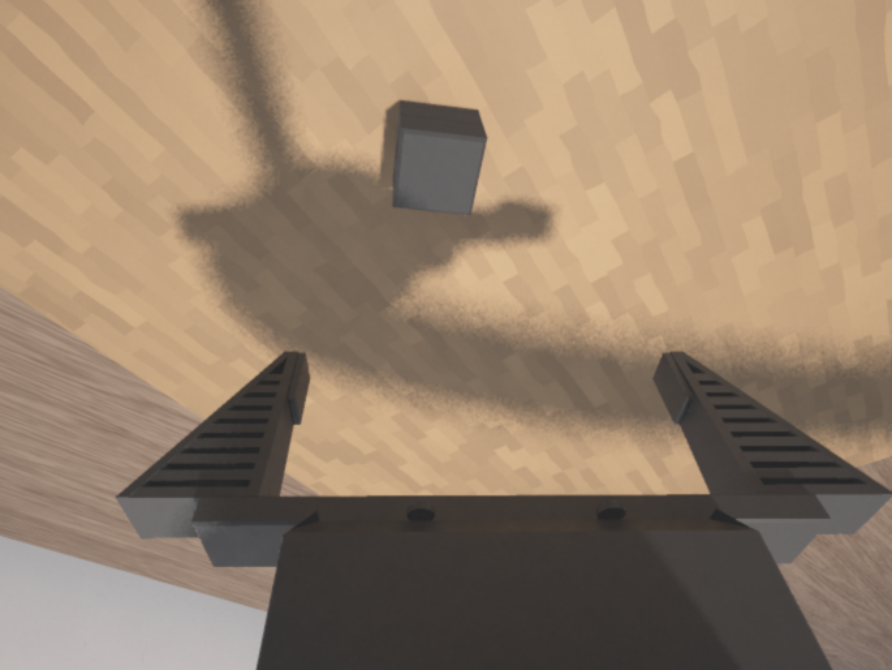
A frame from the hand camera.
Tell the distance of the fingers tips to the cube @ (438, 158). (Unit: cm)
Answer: 9.6
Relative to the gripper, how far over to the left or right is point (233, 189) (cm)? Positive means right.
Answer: -9.9
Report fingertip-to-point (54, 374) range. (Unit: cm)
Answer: 29.1
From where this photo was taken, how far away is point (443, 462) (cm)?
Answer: 38.6
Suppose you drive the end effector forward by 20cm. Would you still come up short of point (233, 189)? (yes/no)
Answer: No.
